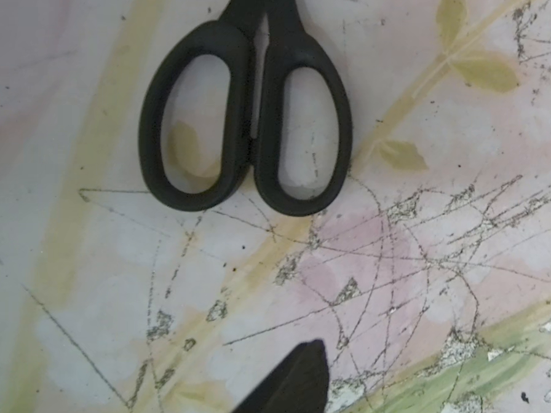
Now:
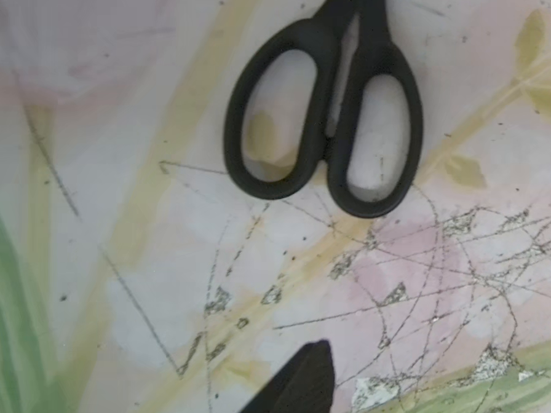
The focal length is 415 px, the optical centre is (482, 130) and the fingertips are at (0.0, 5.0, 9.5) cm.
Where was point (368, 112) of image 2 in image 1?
[292, 109]
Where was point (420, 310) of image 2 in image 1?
[376, 303]
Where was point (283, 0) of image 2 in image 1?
[187, 6]
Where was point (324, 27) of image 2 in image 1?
[231, 28]
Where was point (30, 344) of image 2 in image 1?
out of view
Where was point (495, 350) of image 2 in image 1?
[459, 332]
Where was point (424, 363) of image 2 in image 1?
[387, 357]
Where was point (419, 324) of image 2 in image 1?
[377, 318]
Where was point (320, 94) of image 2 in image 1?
[236, 96]
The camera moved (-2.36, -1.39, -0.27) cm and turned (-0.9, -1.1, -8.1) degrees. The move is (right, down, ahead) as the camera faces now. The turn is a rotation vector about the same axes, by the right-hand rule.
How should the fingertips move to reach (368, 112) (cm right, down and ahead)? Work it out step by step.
Same point in image 1: (292, 109)
Lens distortion: small
With the camera's turn undone = (292, 109) rotated by (0.9, 1.1, 8.1) degrees = (307, 77)
Disparity in x = 307 - 368 = -61 px
Pixels from centre = 307 - 482 = -175 px
Depth = (focal length * move right - pixels from centre * move ahead) / disparity = (415 * (-2.36) - (-175) * (-0.27)) / (-61) = (-979.4 - 47.25) / (-61) = -1026.65 / (-61) = 16.8 cm
Right of the camera = (x - centre x) * depth / focal length = (368 - 482) * 16.8 / 415 = -4.6 cm
Down from the camera = (y - centre y) * depth / focal length = (112 - 130) * 16.8 / 415 = -0.7 cm
Offset = (right, down, depth) - fingertips = (-4.6, -0.7, 16.8) - (0.0, 5.0, 9.5) = (-4.6, -5.7, 7.3) cm
Between the fingers? no
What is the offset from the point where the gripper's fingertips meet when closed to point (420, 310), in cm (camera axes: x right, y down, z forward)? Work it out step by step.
Same point in image 1: (376, 303)
Lens distortion: small
With the camera's turn undone = (376, 303) rotated by (0.9, 1.1, 8.1) degrees = (362, 279)
Disparity in x = 362 - 420 = -58 px
Pixels from centre = 362 - 482 = -120 px
Depth = (focal length * move right - pixels from centre * move ahead) / disparity = (415 * (-2.36) - (-120) * (-0.27)) / (-58) = (-979.4 - 32.4) / (-58) = -1011.8 / (-58) = 17.4 cm
Right of the camera ≈ -2.6 cm
Down from the camera ≈ 7.1 cm
Offset = (right, down, depth) - fingertips = (-2.6, 7.1, 17.4) - (0.0, 5.0, 9.5) = (-2.6, 2.1, 7.9) cm
Between the fingers? no
